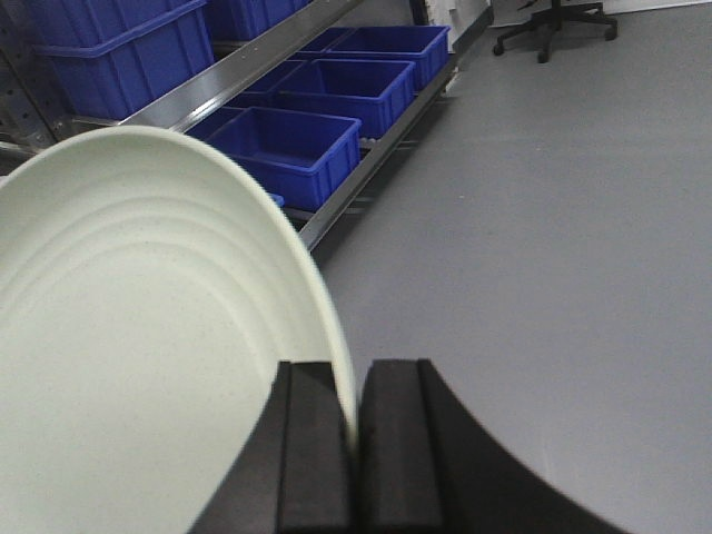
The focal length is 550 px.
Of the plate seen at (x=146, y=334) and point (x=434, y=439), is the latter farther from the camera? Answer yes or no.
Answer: No.
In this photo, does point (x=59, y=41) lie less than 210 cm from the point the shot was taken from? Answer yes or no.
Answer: Yes.
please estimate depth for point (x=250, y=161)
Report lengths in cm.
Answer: ~181.5 cm.
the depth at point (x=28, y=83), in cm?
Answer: ~115.1 cm.
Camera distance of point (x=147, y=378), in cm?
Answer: ~19.0 cm.
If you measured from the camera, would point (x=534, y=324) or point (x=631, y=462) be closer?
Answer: Point (x=631, y=462).
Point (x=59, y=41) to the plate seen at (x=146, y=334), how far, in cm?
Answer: ~117.2 cm.
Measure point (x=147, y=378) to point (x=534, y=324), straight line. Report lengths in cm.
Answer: ~134.9 cm.
